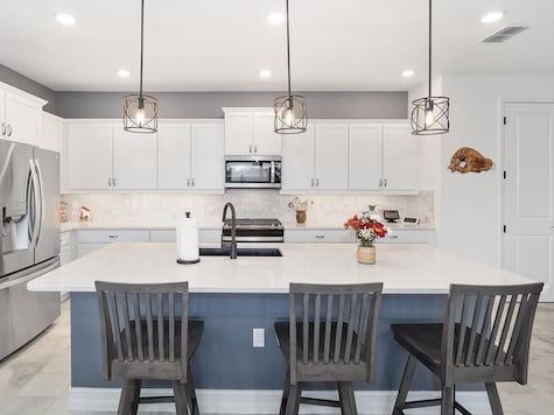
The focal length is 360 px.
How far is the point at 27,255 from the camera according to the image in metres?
2.97

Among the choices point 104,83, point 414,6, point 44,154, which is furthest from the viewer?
point 104,83

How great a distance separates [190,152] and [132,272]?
283 cm

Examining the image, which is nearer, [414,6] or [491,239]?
[414,6]

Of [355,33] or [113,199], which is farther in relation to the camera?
[113,199]

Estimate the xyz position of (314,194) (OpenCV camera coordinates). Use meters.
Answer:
(0.48, -0.19, 4.86)

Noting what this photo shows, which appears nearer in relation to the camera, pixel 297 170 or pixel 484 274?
pixel 484 274

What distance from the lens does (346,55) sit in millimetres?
3669

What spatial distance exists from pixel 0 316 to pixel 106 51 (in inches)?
100

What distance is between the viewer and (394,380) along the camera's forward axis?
8.06 ft

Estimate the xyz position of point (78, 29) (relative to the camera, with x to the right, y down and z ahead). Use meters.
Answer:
(-1.69, -1.51, 2.84)

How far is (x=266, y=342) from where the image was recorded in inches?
92.0

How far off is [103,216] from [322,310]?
3.86 meters

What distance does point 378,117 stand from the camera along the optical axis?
5.14m

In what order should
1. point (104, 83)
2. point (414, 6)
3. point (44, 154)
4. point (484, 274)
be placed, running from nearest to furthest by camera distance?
point (484, 274)
point (414, 6)
point (44, 154)
point (104, 83)

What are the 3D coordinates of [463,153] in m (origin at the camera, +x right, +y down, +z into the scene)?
(2.17, -0.65, 4.46)

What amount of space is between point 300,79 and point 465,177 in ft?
7.58

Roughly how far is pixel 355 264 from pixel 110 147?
12.0ft

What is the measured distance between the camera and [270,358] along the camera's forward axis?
7.71ft

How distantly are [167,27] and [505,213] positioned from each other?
4350 millimetres

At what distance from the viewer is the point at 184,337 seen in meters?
1.67

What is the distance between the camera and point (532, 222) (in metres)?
4.69

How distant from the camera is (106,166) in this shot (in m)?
4.58
